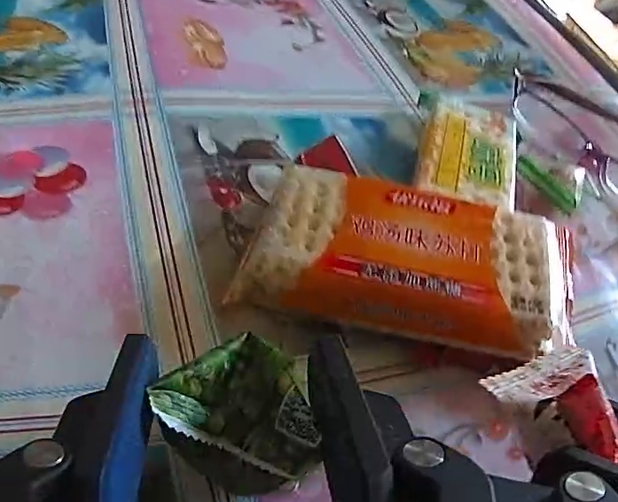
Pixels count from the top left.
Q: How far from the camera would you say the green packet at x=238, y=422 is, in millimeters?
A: 126 millimeters
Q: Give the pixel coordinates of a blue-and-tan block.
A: I'd need a view that shows the blue-and-tan block, and this one doesn't.
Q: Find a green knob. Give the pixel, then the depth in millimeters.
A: No green knob in view, so I can't say.
